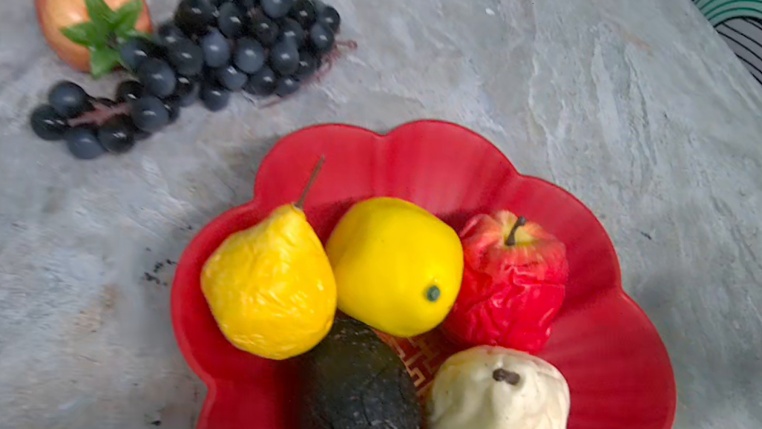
From the image, the width of the lemon at (392, 249) is estimated at 68mm.
The red fruit at (516, 259) lies at roughly 246mm from the camera.
